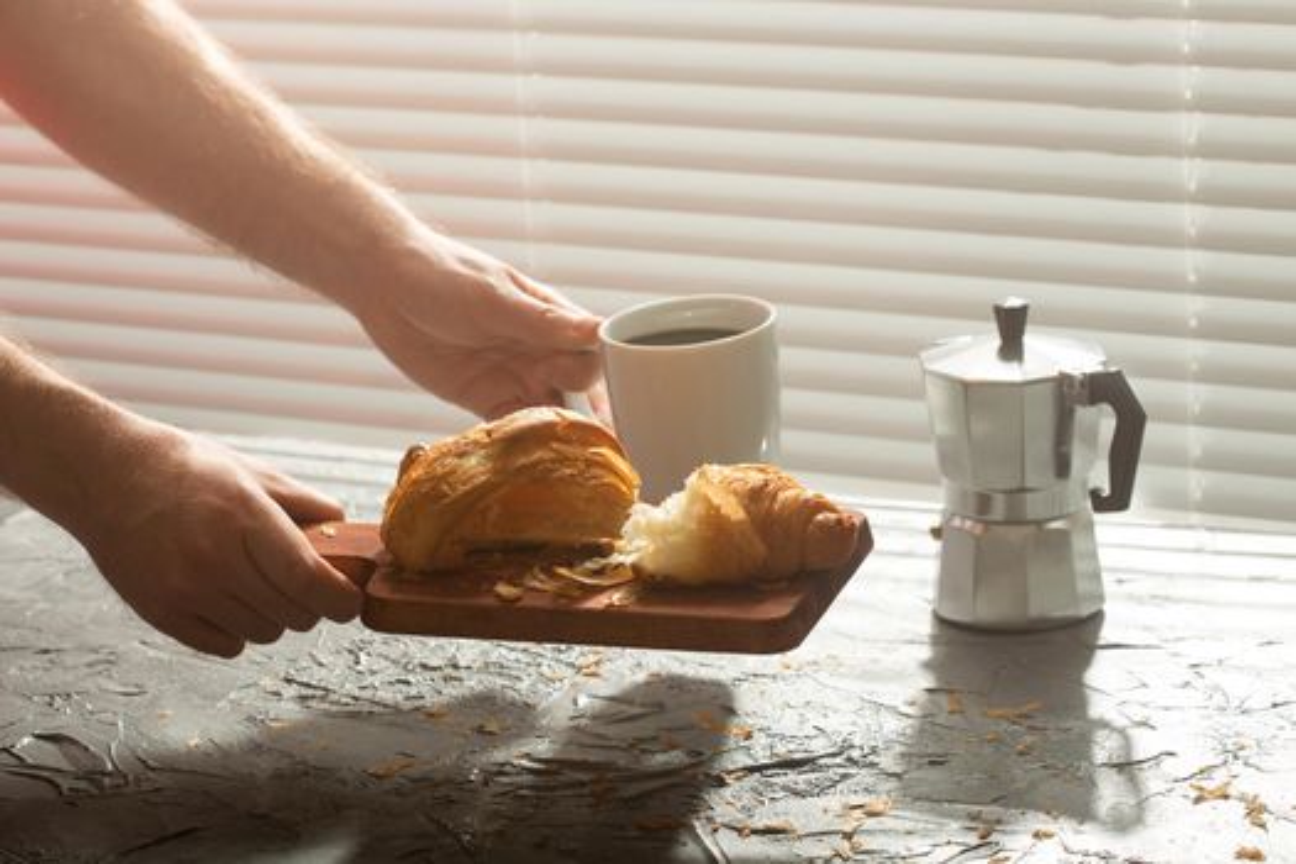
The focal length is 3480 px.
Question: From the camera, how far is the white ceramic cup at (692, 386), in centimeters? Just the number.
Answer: 171

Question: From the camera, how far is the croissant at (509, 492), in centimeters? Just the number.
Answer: 162

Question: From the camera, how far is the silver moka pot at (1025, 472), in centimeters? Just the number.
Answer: 168

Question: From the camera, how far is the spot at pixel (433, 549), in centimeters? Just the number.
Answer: 161

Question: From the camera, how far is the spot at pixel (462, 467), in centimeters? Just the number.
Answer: 162

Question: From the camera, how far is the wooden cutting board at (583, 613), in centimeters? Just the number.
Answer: 156

